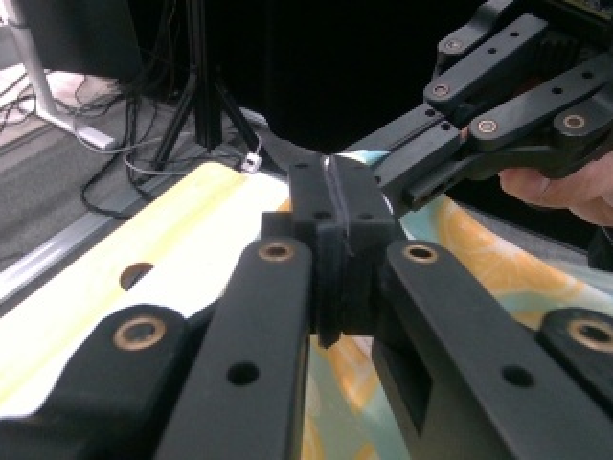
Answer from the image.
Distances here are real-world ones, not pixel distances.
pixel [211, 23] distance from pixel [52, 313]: 1264 mm.
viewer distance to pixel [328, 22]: 1337 mm.
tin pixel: Can't see any tin.
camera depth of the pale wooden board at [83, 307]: 486 mm.
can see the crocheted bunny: No.
